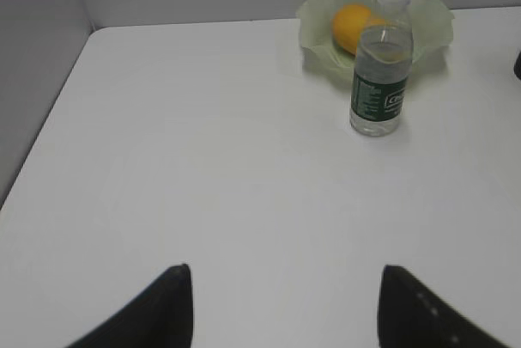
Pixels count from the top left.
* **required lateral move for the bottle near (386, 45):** right
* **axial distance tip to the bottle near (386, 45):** 34 cm
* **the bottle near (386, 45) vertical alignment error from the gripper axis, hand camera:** up 5 cm
